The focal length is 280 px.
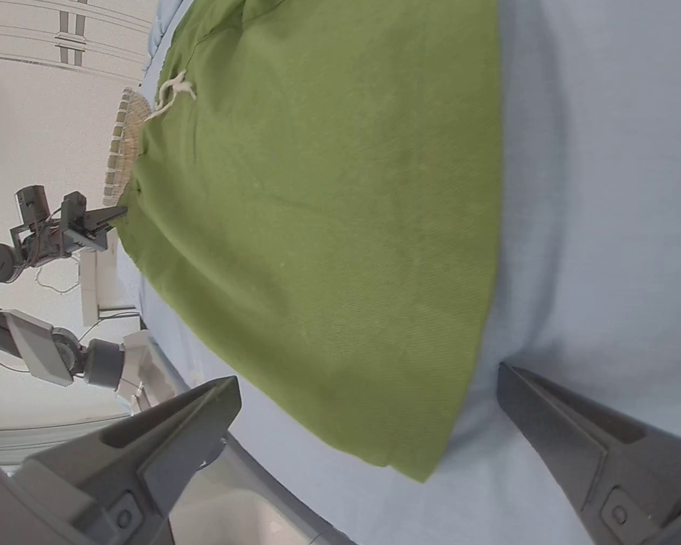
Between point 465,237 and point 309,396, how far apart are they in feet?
0.291

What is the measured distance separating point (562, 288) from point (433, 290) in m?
0.037

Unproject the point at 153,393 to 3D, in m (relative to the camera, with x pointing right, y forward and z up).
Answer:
(-0.260, 0.334, -0.170)

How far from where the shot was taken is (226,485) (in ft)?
0.597

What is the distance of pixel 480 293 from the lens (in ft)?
0.244

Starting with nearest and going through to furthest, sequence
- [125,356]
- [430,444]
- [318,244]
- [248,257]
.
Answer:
[430,444]
[318,244]
[248,257]
[125,356]

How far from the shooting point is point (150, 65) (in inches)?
35.55

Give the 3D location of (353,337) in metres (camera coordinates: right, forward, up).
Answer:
(0.005, 0.105, -0.025)

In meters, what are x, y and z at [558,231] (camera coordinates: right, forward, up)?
(0.054, 0.057, 0.009)

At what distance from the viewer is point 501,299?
70 mm

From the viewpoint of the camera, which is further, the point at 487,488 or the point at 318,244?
the point at 318,244

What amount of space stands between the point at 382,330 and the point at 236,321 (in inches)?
3.70

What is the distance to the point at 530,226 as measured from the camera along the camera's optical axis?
0.203 ft

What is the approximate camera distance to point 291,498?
0.539 feet

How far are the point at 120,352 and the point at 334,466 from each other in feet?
1.570

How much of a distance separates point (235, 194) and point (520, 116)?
0.152 m

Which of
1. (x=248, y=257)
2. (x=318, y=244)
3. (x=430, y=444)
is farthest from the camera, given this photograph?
(x=248, y=257)

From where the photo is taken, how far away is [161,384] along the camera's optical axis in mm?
329

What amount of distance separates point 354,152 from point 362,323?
63mm

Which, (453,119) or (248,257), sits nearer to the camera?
(453,119)

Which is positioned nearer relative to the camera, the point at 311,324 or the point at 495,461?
the point at 495,461

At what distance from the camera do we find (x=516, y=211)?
0.064 meters

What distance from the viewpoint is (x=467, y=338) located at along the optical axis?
3.04 inches
